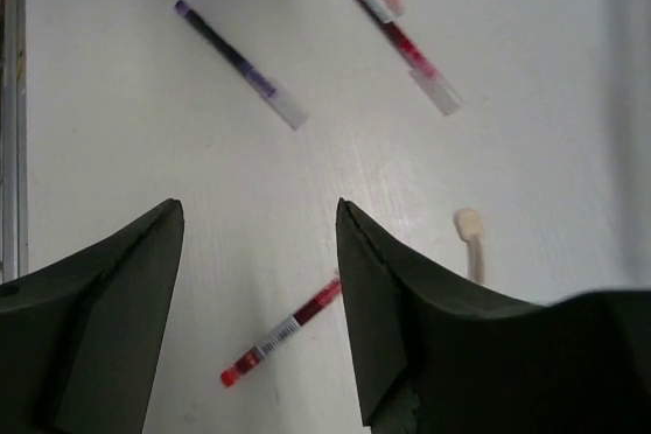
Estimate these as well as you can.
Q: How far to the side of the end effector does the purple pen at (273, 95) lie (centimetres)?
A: The left/right gap between the gripper fingers and the purple pen at (273, 95) measures 0.2 cm to the right.
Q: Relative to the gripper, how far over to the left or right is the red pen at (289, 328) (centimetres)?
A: The arm's lateral step to align the jaws with the red pen at (289, 328) is 1.4 cm to the right.
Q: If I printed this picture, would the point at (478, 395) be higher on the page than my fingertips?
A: No.
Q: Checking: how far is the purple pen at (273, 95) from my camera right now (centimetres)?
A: The purple pen at (273, 95) appears at a camera distance of 33.8 cm.
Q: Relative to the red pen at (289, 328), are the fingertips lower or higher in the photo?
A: In the photo, the fingertips appear higher than the red pen at (289, 328).
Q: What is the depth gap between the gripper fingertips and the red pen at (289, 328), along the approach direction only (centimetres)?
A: The along-axis distance from the fingertips to the red pen at (289, 328) works out to 1.9 cm.
